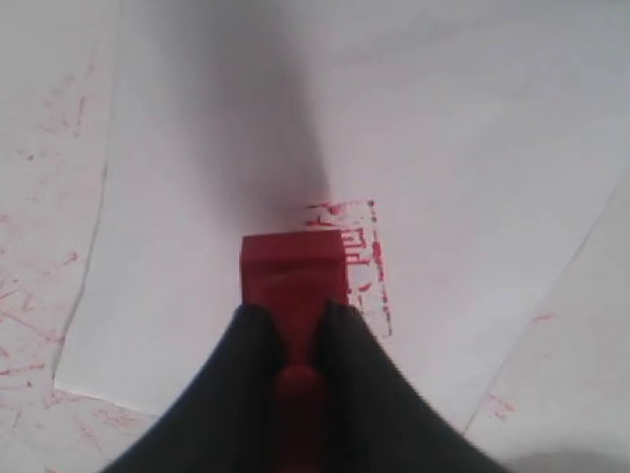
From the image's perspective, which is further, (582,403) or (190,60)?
(582,403)

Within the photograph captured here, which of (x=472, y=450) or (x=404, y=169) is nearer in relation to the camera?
(x=472, y=450)

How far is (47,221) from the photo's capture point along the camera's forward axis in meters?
0.157

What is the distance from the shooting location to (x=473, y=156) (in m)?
0.136

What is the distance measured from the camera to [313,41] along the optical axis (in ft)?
0.411

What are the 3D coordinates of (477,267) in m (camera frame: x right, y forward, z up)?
(0.037, 0.151, -0.007)

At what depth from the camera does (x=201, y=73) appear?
13.1 cm

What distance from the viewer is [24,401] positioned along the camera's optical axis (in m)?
0.193

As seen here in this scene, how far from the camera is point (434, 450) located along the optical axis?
0.075 meters

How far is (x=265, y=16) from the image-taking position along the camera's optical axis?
0.124 meters

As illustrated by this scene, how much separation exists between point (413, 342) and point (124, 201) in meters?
0.079

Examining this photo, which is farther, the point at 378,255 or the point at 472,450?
the point at 378,255

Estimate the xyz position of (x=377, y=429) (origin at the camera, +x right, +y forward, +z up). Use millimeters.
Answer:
(7, 79, -23)

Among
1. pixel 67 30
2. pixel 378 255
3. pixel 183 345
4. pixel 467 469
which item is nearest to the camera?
pixel 467 469

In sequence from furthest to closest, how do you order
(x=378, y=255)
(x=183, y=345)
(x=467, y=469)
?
(x=183, y=345) → (x=378, y=255) → (x=467, y=469)

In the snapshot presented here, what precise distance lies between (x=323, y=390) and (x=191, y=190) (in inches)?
2.39

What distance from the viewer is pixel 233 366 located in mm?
93

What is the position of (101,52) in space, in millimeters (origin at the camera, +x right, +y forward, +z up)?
(-45, 131, 38)

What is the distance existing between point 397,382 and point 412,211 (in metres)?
0.060

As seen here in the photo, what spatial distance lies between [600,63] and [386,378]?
0.075 metres

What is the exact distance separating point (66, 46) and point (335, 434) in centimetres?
9.4

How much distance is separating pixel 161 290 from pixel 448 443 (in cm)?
10.4

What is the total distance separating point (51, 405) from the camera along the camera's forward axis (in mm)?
193
